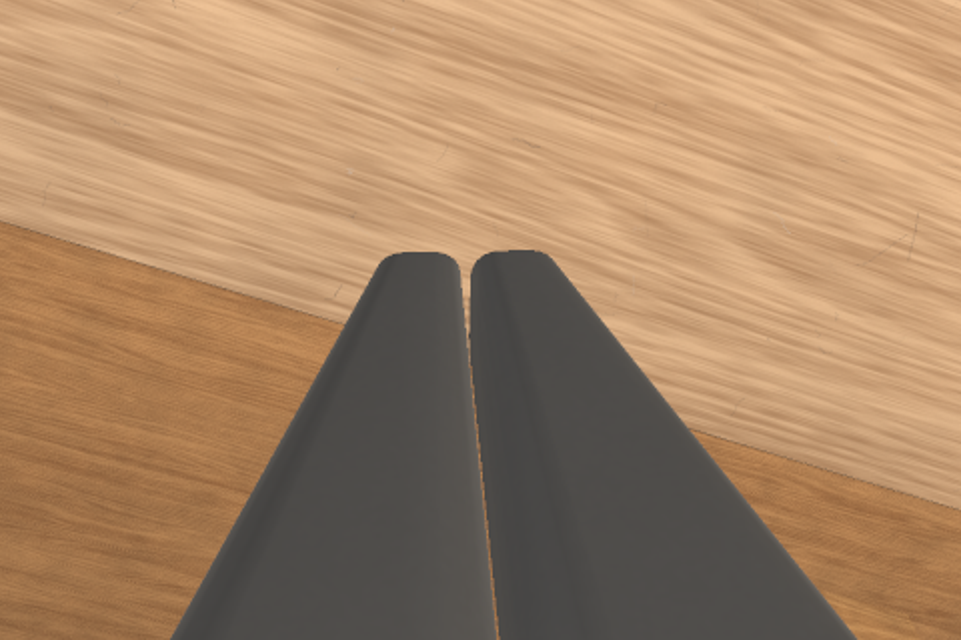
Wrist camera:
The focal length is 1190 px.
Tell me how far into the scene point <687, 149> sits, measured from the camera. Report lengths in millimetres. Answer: 408 millimeters
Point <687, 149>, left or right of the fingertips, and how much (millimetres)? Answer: right 99 millimeters
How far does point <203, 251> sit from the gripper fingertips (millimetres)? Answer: 337 millimeters
